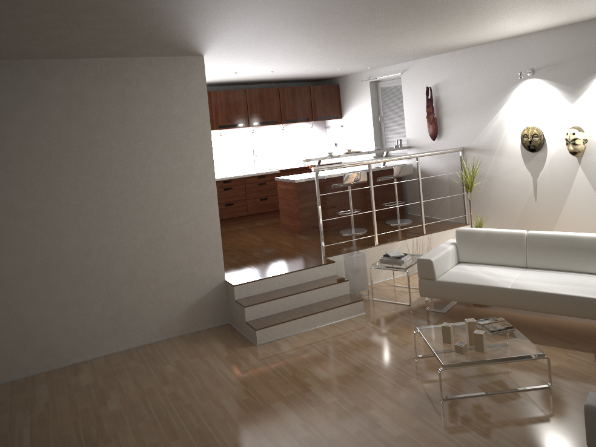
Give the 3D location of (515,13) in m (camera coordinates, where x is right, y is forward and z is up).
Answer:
(1.88, 4.36, 1.81)

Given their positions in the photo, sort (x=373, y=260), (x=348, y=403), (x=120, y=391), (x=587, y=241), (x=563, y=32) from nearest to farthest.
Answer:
(x=348, y=403), (x=120, y=391), (x=587, y=241), (x=563, y=32), (x=373, y=260)

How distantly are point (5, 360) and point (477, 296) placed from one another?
4.25 metres

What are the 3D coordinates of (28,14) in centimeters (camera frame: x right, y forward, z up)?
(-159, 299, 123)

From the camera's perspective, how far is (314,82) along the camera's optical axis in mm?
9945

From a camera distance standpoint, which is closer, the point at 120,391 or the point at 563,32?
the point at 120,391

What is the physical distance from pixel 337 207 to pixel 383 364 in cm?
352

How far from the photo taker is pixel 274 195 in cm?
917

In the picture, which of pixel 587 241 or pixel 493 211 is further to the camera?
pixel 493 211

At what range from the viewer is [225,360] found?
193 inches

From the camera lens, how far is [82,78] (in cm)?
481

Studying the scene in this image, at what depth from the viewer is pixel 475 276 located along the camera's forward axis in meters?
5.23

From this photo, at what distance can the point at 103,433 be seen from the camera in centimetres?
395

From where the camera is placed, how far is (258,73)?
7523mm

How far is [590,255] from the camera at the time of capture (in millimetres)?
4975

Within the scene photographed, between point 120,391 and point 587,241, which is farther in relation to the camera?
point 587,241

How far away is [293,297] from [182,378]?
139cm

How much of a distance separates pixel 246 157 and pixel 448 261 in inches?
186

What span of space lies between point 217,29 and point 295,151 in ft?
19.6

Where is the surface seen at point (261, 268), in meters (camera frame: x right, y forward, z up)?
(-0.40, 6.03, -0.49)

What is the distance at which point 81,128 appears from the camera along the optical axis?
4875mm

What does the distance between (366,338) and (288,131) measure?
5.53m

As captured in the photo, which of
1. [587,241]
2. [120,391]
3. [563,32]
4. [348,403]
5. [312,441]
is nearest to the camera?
[312,441]
